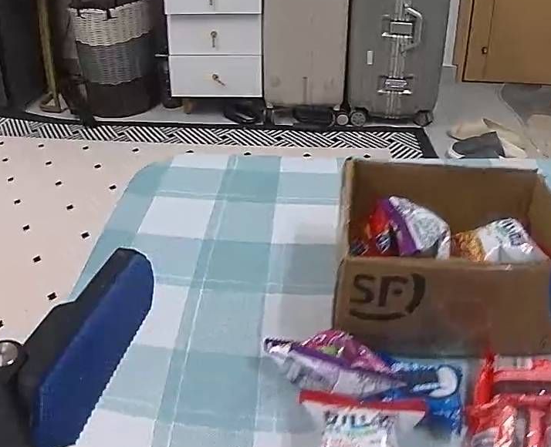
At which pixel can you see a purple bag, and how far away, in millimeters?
(329, 352), 333 millimeters

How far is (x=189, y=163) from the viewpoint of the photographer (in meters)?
0.655

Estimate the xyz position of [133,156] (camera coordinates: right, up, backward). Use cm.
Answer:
(-49.0, 21.2, -156.9)

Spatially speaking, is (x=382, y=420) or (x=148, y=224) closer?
(x=382, y=420)

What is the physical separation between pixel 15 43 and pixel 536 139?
7.077ft

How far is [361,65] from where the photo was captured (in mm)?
1602

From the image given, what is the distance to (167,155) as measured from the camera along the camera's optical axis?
157.2 cm

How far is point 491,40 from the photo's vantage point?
1986mm

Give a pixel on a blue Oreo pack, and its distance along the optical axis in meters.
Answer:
[432,390], 0.325 meters

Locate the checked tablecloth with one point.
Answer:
(208, 248)

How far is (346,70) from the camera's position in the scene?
164.6 centimetres

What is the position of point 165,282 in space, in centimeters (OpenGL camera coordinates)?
(-11.0, -6.2, -46.7)

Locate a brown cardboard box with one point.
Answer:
(444,310)

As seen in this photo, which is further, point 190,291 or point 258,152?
point 258,152

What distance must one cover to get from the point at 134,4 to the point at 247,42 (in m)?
0.463

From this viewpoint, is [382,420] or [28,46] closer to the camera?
[382,420]

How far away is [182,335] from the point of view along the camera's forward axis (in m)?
0.414

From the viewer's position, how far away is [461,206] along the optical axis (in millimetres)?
454

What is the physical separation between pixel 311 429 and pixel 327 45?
1.476 meters

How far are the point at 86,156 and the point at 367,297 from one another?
4.747ft

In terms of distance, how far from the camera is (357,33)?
60.57 inches
